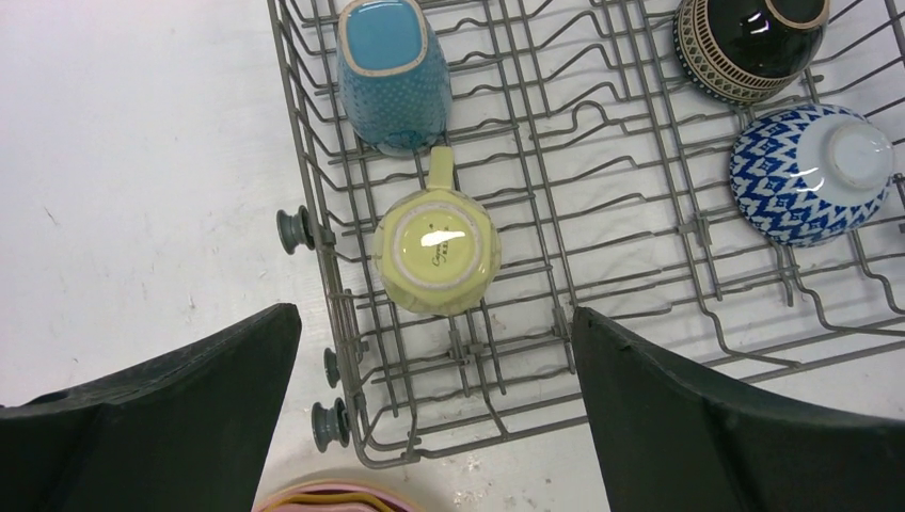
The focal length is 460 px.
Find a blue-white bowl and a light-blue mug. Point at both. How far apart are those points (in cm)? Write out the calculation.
Blue-white bowl: pixel (812, 165), depth ≈ 32.7 cm
Light-blue mug: pixel (394, 72), depth ≈ 26.2 cm
Gap across the image ≈ 29.4 cm
Depth gap = 32.7 − 26.2 = 6.5 cm
Distance = √(gap across the image² + depth gap²) = √(29.4² + 6.5²) = 30.1 cm
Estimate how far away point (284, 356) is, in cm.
13.6
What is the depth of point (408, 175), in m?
0.368
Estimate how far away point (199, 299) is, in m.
0.362
